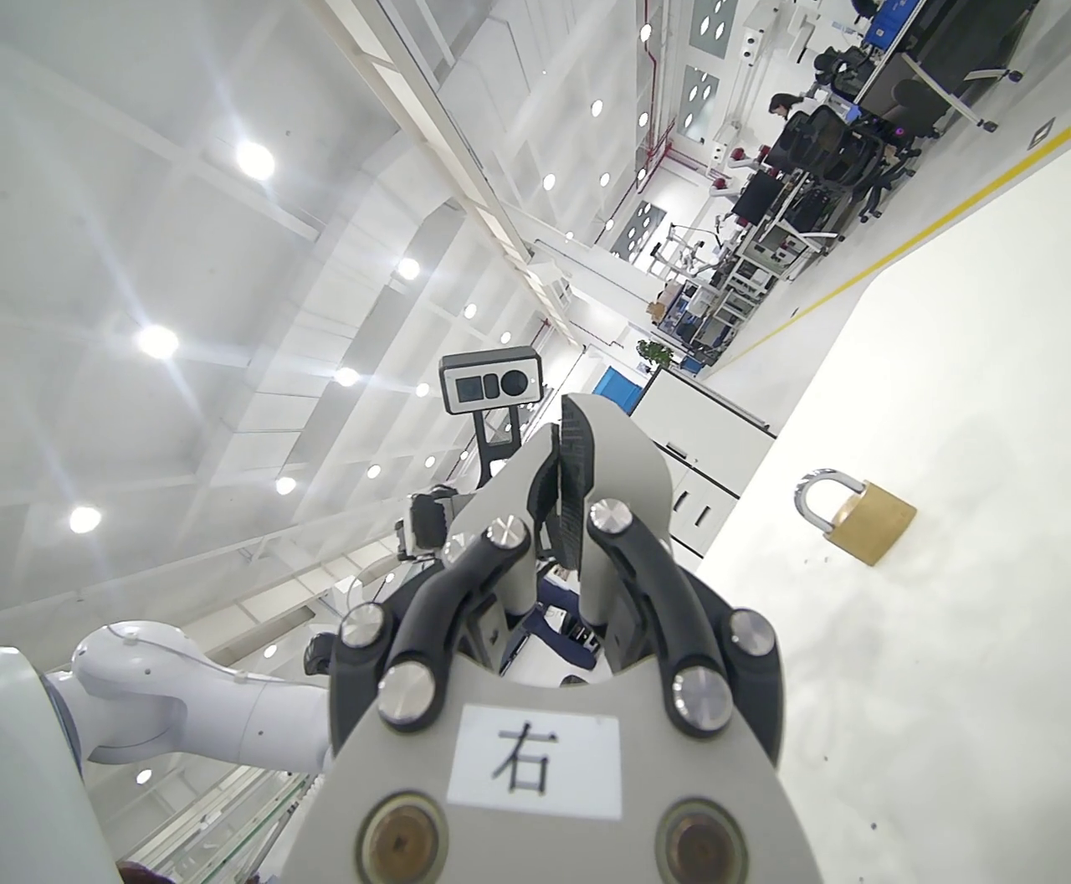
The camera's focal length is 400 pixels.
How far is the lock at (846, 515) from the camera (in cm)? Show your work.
Physical size ~ 4.3 cm
Endpoints: (831, 542), (866, 482)
Size in pixels = sqrt((866 - 831)**2 + (542 - 482)**2) = 69 px
Distance from the camera = focal length * physical size / size in pixels = 400 * 4.3 / 69 = 24.9 cm
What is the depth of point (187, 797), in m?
3.716
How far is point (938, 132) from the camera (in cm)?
299.6
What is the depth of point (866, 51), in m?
2.850
